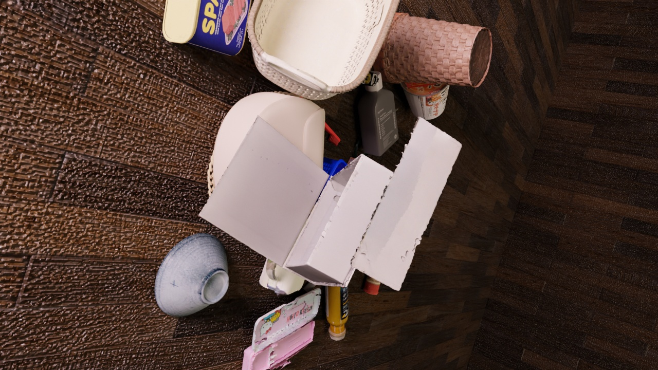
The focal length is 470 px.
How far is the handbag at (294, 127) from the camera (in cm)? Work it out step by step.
Edge pixels: (214, 143), (324, 143)
Real size parallel to the image plane ≈ 17.6 cm
Apparent size = 324 - 214 = 110 px
Depth = focal length · real size / apparent size = 470 · 17.6 / 110 = 75.2 cm
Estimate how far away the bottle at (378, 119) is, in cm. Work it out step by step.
Edge pixels: (371, 71), (381, 155)
Real size parallel to the image plane ≈ 18.3 cm
Apparent size = √((381 - 371)² + (155 - 71)²) = 85 px
Depth = focal length · real size / apparent size = 470 · 18.3 / 85 = 101.2 cm
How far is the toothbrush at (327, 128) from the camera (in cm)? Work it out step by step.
Edge pixels: (291, 93), (337, 145)
Real size parallel to the image plane ≈ 13.2 cm
Apparent size = √((337 - 291)² + (145 - 93)²) = 69 px
Depth = focal length · real size / apparent size = 470 · 13.2 / 69 = 89.9 cm
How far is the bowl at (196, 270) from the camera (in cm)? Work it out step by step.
Edge pixels: (191, 235), (191, 314)
Real size parallel to the image plane ≈ 12.2 cm
Apparent size = 314 - 235 = 79 px
Depth = focal length · real size / apparent size = 470 · 12.2 / 79 = 72.6 cm
